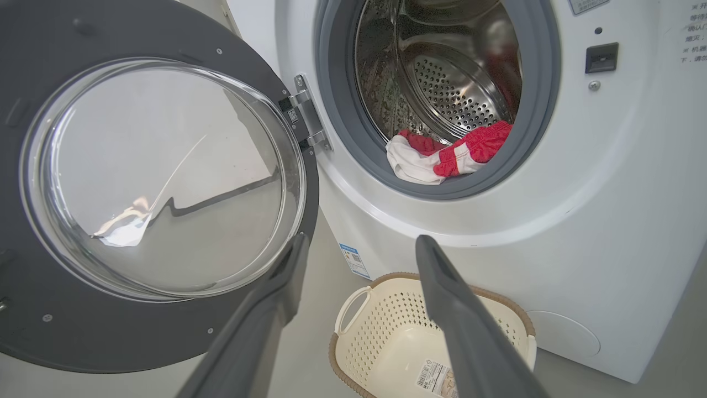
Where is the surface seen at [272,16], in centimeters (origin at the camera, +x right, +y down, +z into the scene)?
(-11.7, -26.6, 38.7)

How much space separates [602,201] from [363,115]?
0.35m

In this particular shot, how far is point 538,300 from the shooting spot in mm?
369

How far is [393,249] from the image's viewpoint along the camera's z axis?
0.53 metres

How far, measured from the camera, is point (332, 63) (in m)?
0.41

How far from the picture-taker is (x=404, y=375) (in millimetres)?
477

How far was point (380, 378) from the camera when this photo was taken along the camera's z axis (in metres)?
0.48

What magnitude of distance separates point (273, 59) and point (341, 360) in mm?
501

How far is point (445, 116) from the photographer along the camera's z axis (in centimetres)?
64.6

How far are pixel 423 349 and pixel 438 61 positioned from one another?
0.60 m

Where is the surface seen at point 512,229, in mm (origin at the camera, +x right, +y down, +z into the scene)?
(209, 39, 351)

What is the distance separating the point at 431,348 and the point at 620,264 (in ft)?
1.11

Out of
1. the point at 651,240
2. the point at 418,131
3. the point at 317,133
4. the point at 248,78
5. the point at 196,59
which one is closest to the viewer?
the point at 651,240

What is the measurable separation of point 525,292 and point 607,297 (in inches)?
3.68

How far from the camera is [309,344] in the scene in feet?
1.97

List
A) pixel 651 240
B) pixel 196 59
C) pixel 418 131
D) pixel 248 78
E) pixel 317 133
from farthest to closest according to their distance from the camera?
pixel 418 131
pixel 317 133
pixel 248 78
pixel 196 59
pixel 651 240

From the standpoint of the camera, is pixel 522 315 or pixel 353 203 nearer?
pixel 522 315

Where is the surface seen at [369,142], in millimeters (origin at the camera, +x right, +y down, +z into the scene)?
(30, -99, 477)

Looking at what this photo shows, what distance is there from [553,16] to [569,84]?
59 millimetres

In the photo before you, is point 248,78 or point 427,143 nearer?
point 248,78

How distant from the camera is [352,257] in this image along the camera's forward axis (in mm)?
681

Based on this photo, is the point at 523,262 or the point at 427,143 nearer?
the point at 523,262

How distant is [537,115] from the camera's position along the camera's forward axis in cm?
26.2
